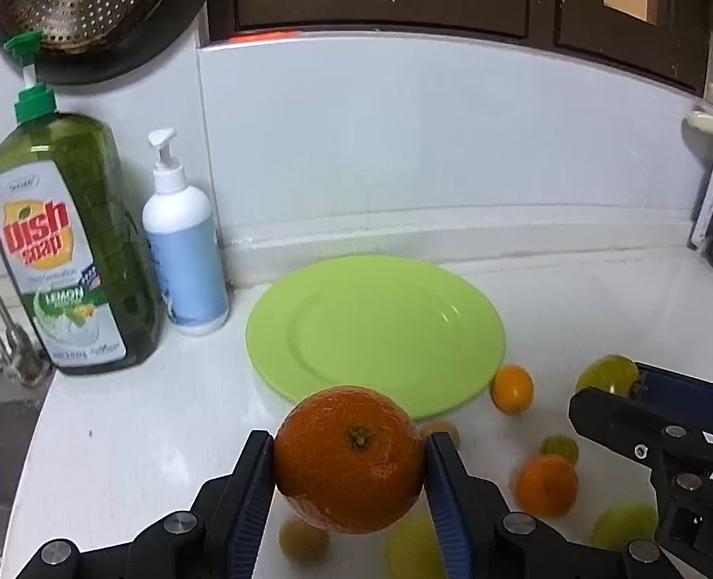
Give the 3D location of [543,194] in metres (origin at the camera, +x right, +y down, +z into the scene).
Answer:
(0.229, -0.121, 0.491)

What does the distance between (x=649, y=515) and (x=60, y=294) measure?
1.405ft

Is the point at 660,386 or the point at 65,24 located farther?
the point at 65,24

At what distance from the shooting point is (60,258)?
0.27 meters

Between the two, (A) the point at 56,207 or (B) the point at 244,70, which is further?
(B) the point at 244,70

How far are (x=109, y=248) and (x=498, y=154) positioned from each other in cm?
39.8

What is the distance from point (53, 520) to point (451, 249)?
1.530ft

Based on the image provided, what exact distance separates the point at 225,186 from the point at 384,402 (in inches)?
13.85

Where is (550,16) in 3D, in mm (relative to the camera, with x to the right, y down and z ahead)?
(242, -351, 426)

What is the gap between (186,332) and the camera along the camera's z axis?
0.38 meters

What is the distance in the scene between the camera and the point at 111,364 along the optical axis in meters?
0.33

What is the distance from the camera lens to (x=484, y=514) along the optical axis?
2.93 inches

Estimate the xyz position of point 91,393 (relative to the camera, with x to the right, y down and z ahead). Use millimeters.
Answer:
(-232, 86, 318)

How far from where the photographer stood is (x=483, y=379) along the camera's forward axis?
1.017 feet

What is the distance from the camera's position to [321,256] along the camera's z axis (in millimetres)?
455

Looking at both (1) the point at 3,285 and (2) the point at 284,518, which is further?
(1) the point at 3,285

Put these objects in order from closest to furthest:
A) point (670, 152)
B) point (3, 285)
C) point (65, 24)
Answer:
point (65, 24) → point (3, 285) → point (670, 152)

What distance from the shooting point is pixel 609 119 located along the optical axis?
448mm

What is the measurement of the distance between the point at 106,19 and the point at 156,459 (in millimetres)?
346

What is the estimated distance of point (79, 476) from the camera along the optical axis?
247mm

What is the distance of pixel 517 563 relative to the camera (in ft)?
0.20

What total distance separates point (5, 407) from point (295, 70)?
43.4 centimetres

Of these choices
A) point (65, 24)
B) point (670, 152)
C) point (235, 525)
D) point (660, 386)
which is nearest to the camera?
point (235, 525)
